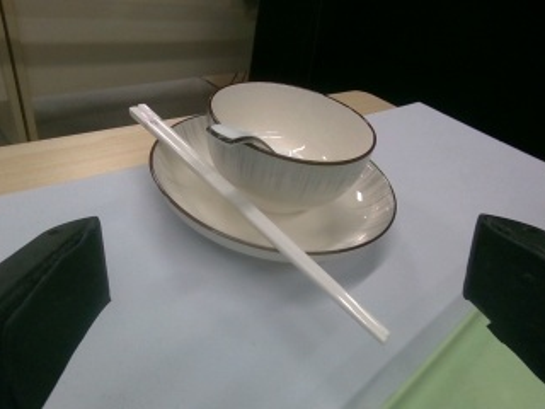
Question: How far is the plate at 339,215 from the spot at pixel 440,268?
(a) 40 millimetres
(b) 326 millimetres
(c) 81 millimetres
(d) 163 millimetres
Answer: (c) 81 millimetres

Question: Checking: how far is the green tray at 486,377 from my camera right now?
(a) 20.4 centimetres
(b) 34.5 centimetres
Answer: (a) 20.4 centimetres

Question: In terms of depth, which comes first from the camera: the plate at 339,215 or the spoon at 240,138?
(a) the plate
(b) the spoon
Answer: (b) the spoon

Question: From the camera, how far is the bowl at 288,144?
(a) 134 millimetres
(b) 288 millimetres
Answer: (b) 288 millimetres

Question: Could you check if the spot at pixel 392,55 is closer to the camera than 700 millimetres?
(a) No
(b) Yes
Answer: (a) No

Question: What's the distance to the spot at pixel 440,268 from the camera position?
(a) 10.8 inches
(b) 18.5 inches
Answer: (a) 10.8 inches

